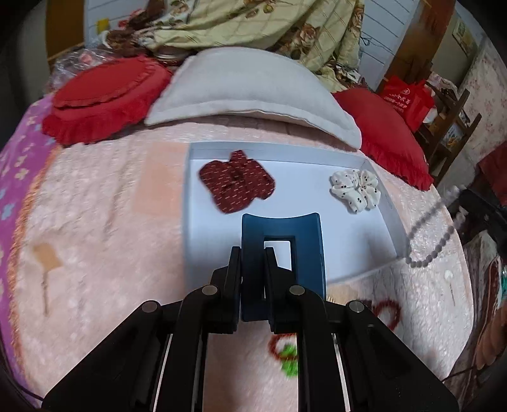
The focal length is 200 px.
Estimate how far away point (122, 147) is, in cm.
25.8
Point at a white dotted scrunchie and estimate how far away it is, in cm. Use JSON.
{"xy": [356, 189], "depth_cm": 28.2}
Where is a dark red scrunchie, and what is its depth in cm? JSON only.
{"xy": [236, 181], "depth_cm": 23.6}
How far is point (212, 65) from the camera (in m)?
0.296
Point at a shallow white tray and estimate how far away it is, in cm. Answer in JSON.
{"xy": [385, 219], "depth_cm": 29.4}
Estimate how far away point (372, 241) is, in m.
0.263
